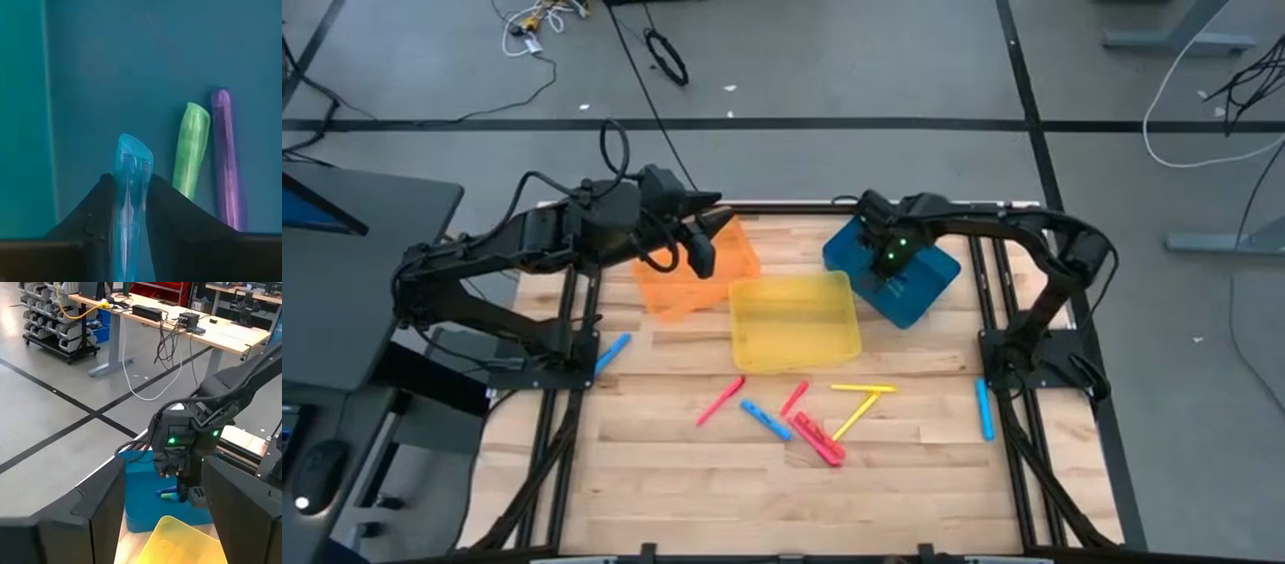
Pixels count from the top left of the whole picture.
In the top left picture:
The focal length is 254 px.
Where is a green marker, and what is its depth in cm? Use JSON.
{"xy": [191, 149], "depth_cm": 13.0}
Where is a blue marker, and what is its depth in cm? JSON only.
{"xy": [129, 195], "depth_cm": 10.1}
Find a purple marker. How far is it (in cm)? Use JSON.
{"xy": [225, 157], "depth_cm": 13.3}
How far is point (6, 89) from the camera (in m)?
0.143
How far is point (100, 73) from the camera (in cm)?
13.7
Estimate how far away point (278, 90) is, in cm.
13.1
